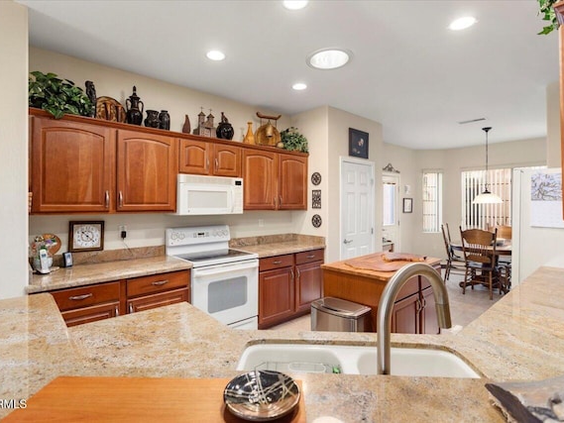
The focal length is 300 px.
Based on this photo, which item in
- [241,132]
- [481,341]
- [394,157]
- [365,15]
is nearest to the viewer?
[481,341]

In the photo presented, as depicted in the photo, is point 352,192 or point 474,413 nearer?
point 474,413

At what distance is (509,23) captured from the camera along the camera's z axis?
2.21m

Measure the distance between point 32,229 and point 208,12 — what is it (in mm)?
2210

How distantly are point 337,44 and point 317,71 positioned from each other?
49 cm

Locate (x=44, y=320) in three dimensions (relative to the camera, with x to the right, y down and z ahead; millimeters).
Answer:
(-884, 405, 1090)

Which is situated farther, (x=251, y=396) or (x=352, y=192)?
(x=352, y=192)

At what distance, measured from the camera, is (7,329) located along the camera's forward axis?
100cm

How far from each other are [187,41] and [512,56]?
2803mm

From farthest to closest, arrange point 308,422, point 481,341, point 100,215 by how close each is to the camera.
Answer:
point 100,215 → point 481,341 → point 308,422

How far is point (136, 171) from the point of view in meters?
2.69

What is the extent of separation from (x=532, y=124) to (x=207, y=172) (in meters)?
5.11

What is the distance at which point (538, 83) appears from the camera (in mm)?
3268

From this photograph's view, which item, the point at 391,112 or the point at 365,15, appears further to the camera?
the point at 391,112

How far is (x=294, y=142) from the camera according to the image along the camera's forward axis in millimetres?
4046

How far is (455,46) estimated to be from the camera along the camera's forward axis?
251 centimetres

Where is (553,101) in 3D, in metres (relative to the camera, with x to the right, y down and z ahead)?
(2.84, -1.15, 3.23)

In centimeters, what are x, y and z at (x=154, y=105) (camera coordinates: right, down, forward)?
(-134, -111, 310)

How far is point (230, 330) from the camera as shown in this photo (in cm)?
112

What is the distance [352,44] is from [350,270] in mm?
1825

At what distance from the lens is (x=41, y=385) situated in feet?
2.19

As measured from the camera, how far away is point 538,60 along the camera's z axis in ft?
9.06

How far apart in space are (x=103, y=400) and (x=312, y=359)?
0.64m
